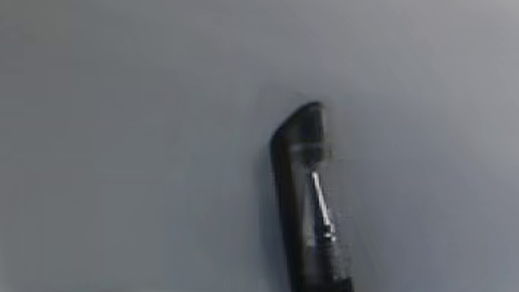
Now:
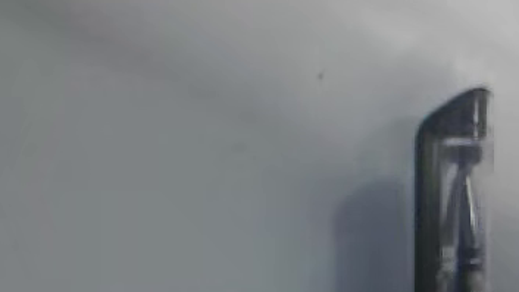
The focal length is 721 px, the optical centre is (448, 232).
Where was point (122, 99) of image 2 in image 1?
out of view
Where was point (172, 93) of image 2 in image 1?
out of view
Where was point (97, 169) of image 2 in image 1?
[87, 16]
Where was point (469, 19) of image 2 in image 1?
out of view
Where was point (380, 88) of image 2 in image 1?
out of view
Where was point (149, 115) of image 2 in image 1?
out of view
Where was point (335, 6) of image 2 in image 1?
out of view
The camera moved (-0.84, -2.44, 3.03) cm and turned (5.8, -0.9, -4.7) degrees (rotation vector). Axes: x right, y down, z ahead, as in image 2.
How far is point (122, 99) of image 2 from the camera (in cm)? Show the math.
In image 1: out of view, so can't triangulate
Depth ≈ 12.9 cm
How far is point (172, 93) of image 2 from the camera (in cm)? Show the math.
In image 1: out of view, so can't triangulate
Depth ≈ 13.0 cm
